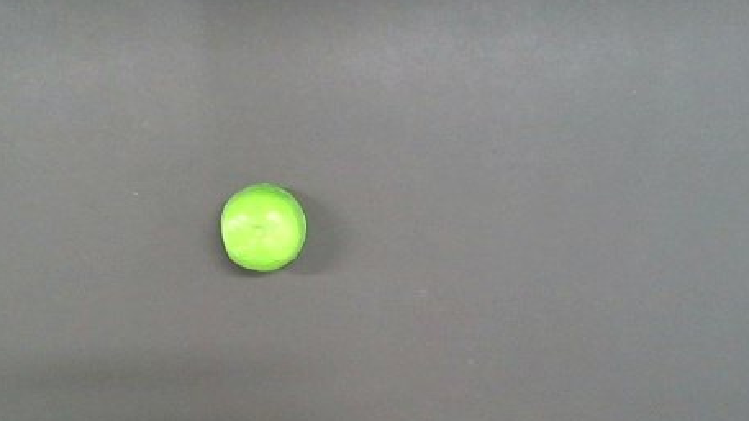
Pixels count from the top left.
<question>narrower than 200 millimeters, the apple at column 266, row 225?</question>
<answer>Yep</answer>
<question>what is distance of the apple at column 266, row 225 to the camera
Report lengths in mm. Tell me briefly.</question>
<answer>The apple at column 266, row 225 sits about 538 millimeters away.</answer>
